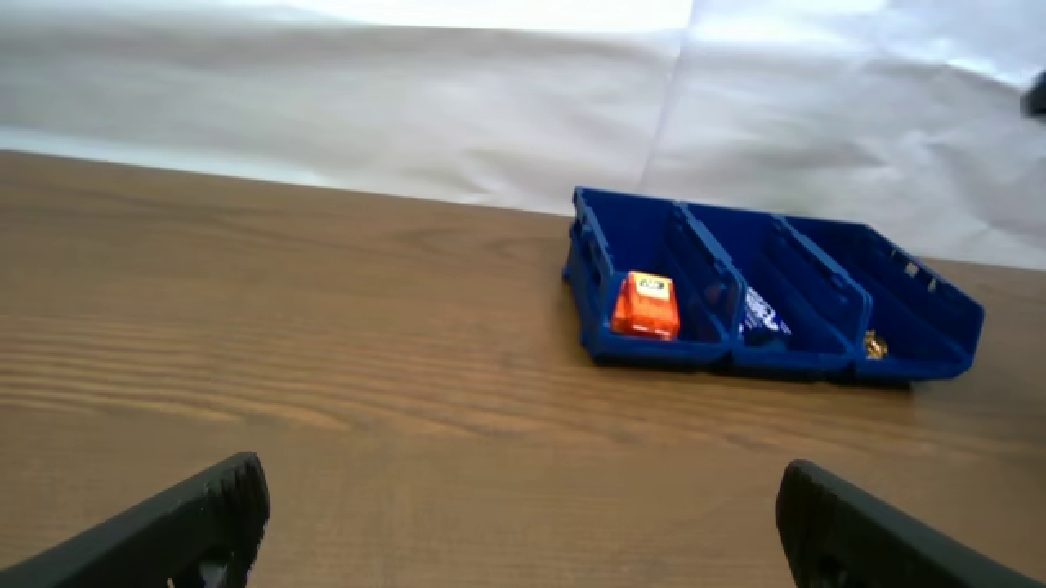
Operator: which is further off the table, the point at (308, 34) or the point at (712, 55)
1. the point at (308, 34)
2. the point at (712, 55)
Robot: 2
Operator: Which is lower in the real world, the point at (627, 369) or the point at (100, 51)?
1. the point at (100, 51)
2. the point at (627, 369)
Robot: 2
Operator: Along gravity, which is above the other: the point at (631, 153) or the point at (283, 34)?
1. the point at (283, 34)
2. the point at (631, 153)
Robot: 1
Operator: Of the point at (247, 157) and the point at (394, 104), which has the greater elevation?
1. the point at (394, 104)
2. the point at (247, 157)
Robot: 1
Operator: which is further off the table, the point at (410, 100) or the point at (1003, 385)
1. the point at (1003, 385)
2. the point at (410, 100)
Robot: 2
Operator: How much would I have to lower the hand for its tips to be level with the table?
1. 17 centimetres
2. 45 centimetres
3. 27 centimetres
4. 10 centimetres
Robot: 1
